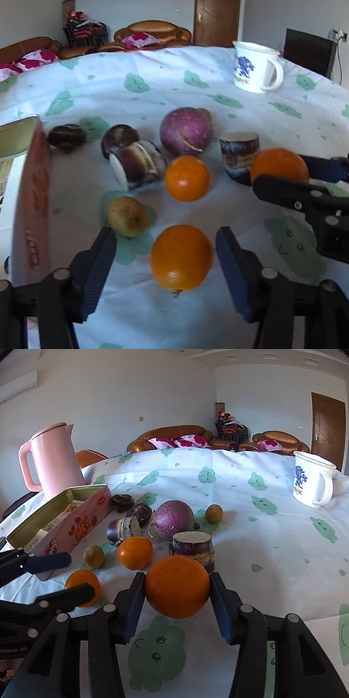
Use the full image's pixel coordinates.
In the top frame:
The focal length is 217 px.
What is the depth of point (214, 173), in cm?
20.3
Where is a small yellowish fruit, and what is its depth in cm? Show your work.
Location: (127, 216)
Endpoints: (111, 201), (143, 231)
Size in pixels = sqrt((143 - 111)^2 + (231 - 201)^2) = 44 px
Physical size: about 2.9 cm
Distance from the camera = focal length * physical size / size in pixels = 217 * 2.9 / 44 = 14.3 cm
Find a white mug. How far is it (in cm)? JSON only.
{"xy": [256, 67], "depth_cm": 35.4}
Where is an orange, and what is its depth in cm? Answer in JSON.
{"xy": [181, 257], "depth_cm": 9.9}
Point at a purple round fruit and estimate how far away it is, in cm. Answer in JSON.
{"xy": [185, 131], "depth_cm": 19.1}
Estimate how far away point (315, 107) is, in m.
0.346
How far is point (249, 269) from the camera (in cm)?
7.2
